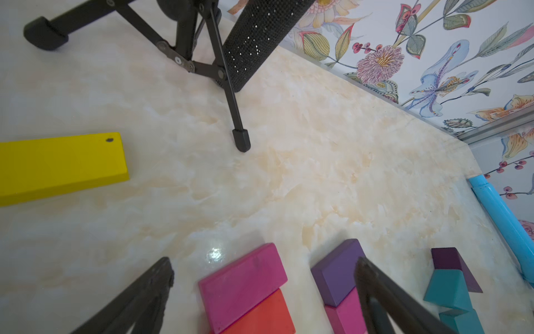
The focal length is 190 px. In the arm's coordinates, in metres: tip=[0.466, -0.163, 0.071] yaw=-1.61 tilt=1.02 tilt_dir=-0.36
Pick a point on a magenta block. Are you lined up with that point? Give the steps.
Magenta block: pixel (234, 289)
Spot straight below the gripper: (234, 268)
Offset right in the picture ≈ 0.001 m
Offset up in the picture ≈ -0.012 m
Picture right, in the arm's axes = (cos(yaw), sin(yaw)) = (cos(-1.61), sin(-1.61)) = (-0.039, -0.999)
Picture up, in the arm's axes = (-sin(yaw), cos(yaw)) = (0.999, -0.039)
Move = offset right × picture right + offset up × picture up = 0.001 × (-0.039, -0.999) + (-0.012) × (0.999, -0.039) = (-0.012, -0.001) m
New position = tip + move = (0.466, -0.163) + (-0.012, -0.001) = (0.454, -0.164) m
Length of the move = √((-0.012)² + (-0.001)²) = 0.012 m
Lined up (within 0.02 m)? 0.012 < 0.02, so yes
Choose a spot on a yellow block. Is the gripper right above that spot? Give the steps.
Yellow block: pixel (49, 167)
Spot straight below the gripper: (234, 268)
Offset right in the picture ≈ -0.114 m
Offset up in the picture ≈ 0.048 m
Picture right, in the arm's axes = (cos(yaw), sin(yaw)) = (cos(-1.61), sin(-1.61)) = (-0.039, -0.999)
Picture up, in the arm's axes = (-sin(yaw), cos(yaw)) = (0.999, -0.039)
Move = offset right × picture right + offset up × picture up = -0.114 × (-0.039, -0.999) + 0.048 × (0.999, -0.039) = (0.052, 0.112) m
New position = tip + move = (0.466, -0.163) + (0.052, 0.112) = (0.518, -0.051) m
Length of the move = √(0.052² + 0.112²) = 0.123 m
Lined up (within 0.02 m)? 0.123 ≥ 0.02, so no
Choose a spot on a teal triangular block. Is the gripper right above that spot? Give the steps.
Teal triangular block: pixel (447, 294)
Spot straight below the gripper: (234, 268)
Offset right in the picture ≈ 0.259 m
Offset up in the picture ≈ -0.026 m
Picture right, in the arm's axes = (cos(yaw), sin(yaw)) = (cos(-1.61), sin(-1.61)) = (-0.039, -0.999)
Picture up, in the arm's axes = (-sin(yaw), cos(yaw)) = (0.999, -0.039)
Move = offset right × picture right + offset up × picture up = 0.259 × (-0.039, -0.999) + (-0.026) × (0.999, -0.039) = (-0.036, -0.258) m
New position = tip + move = (0.466, -0.163) + (-0.036, -0.258) = (0.430, -0.421) m
Length of the move = √((-0.036)² + (-0.258)²) = 0.260 m
Lined up (within 0.02 m)? 0.260 ≥ 0.02, so no
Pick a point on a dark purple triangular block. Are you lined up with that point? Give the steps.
Dark purple triangular block: pixel (447, 259)
Spot straight below the gripper: (234, 268)
Offset right in the picture ≈ 0.299 m
Offset up in the picture ≈ 0.009 m
Picture right, in the arm's axes = (cos(yaw), sin(yaw)) = (cos(-1.61), sin(-1.61)) = (-0.039, -0.999)
Picture up, in the arm's axes = (-sin(yaw), cos(yaw)) = (0.999, -0.039)
Move = offset right × picture right + offset up × picture up = 0.299 × (-0.039, -0.999) + 0.009 × (0.999, -0.039) = (-0.003, -0.299) m
New position = tip + move = (0.466, -0.163) + (-0.003, -0.299) = (0.463, -0.462) m
Length of the move = √((-0.003)² + (-0.299)²) = 0.299 m
Lined up (within 0.02 m)? 0.299 ≥ 0.02, so no
